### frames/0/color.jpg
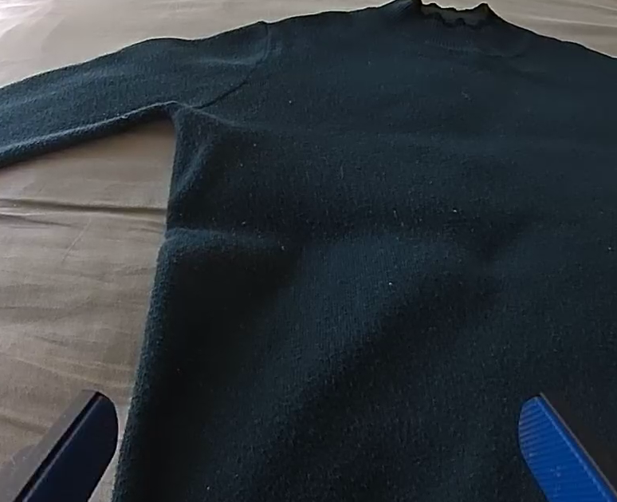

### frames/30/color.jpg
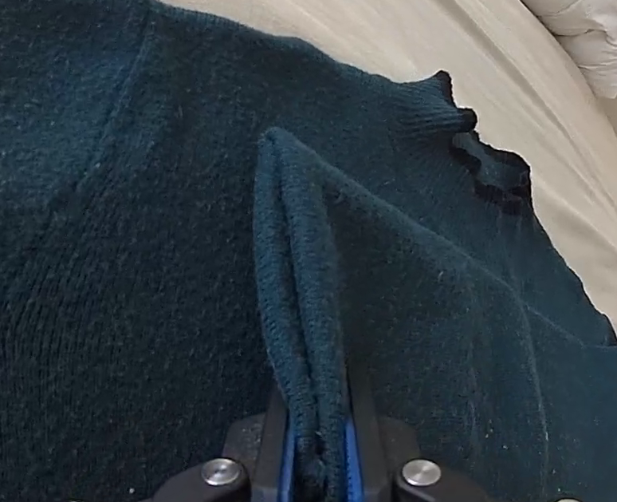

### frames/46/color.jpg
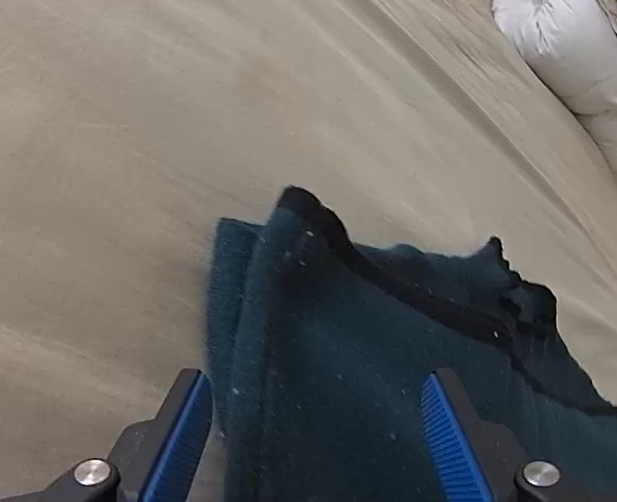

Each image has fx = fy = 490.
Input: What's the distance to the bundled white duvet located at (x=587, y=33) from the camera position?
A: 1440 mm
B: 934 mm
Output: B
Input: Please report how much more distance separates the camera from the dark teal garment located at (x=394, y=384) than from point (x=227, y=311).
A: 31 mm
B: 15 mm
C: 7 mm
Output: A
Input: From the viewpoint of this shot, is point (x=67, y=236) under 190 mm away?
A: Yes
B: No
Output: A
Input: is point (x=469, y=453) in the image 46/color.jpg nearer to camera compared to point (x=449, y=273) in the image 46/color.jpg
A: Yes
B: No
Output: A
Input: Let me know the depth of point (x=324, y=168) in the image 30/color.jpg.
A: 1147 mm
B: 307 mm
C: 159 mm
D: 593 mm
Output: C
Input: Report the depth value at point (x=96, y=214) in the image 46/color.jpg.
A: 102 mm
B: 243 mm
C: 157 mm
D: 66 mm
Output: C
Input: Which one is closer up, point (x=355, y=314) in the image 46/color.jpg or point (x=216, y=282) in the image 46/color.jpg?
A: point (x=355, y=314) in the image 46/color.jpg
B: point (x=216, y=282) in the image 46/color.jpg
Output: B
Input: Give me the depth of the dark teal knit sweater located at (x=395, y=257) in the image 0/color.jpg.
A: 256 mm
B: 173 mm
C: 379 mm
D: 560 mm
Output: A
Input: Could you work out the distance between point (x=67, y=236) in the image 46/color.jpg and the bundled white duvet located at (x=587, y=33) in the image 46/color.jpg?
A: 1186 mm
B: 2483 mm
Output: A
